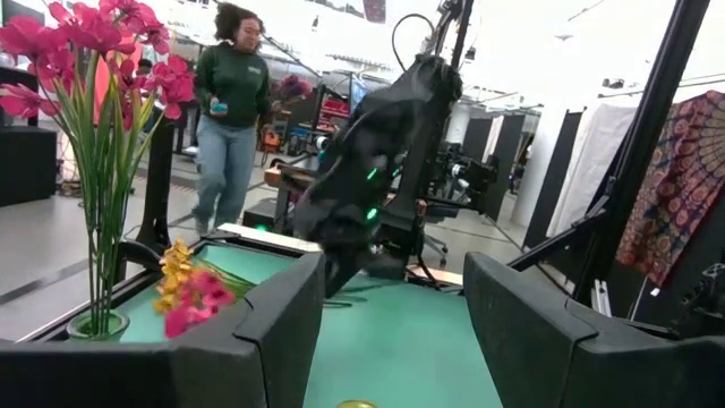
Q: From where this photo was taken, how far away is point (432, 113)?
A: Around 64.9cm.
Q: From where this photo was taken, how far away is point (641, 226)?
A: Around 239.4cm.
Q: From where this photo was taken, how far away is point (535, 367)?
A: Around 7.1cm.
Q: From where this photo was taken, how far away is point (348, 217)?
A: Around 40.6cm.
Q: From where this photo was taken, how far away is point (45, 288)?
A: Around 194.9cm.
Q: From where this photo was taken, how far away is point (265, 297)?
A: Around 7.3cm.
